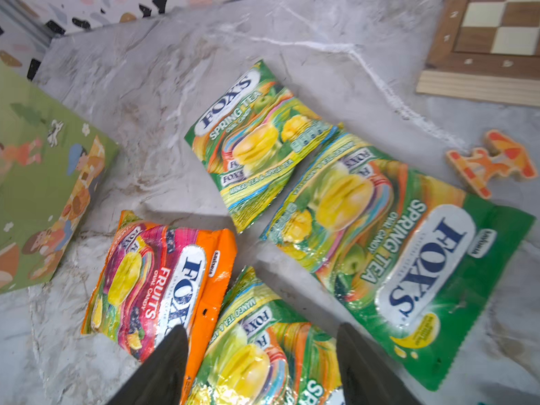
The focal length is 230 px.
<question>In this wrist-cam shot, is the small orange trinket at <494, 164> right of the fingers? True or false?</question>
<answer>True</answer>
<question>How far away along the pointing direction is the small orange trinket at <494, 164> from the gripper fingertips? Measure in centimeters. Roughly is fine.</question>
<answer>11</answer>
